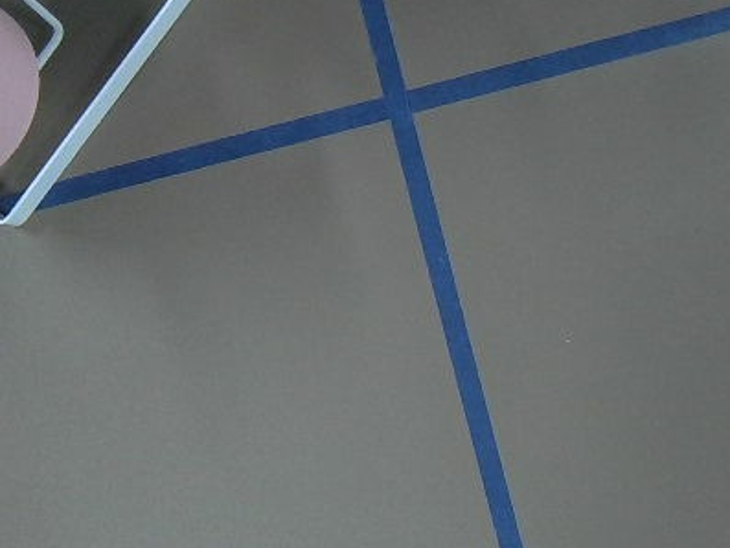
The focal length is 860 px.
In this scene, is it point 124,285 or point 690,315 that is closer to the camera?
point 690,315

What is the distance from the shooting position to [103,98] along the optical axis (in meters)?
0.375

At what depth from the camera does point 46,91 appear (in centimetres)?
37.9

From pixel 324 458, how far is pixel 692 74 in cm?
22.6

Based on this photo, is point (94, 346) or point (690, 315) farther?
point (94, 346)

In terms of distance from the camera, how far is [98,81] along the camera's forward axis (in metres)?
0.377

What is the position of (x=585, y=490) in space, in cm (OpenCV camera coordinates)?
(9.5, 9.3, 35.8)

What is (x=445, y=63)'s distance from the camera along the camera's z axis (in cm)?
36.4

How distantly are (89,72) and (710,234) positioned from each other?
272 mm

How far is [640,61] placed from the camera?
356mm

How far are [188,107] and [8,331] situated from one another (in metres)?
0.124

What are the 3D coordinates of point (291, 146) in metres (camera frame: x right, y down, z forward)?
(-0.031, -0.054, 0.370)

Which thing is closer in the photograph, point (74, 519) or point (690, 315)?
point (690, 315)

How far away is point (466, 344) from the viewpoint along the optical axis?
14.29 inches

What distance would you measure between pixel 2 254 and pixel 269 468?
0.146 metres

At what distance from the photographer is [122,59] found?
0.377m

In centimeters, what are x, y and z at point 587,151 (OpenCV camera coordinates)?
(9.4, -5.2, 35.8)

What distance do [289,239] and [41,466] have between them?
0.477ft

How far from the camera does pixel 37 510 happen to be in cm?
38.0

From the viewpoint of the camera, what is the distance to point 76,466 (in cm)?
37.8

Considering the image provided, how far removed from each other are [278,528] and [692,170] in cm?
23.4
